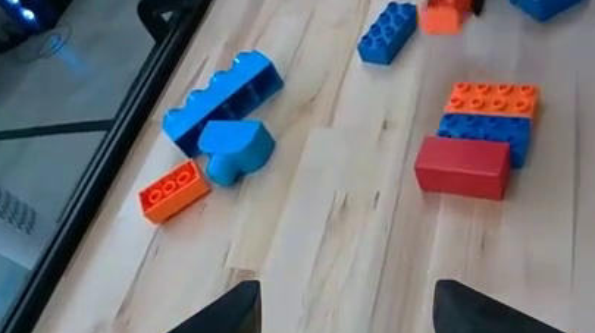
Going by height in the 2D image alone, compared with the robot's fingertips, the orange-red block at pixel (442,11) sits higher.
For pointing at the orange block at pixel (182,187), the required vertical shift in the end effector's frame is down.
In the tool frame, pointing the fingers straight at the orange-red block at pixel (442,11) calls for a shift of 10.3 centimetres right and 8.5 centimetres up.
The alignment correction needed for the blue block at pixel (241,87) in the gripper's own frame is 7.3 centimetres left and 1.9 centimetres up.
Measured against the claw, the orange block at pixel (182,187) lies left.
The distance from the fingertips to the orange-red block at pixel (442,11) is 35.0 centimetres.
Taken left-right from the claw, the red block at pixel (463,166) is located 10.0 centimetres right.
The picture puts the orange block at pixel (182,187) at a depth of 45.1 centimetres.
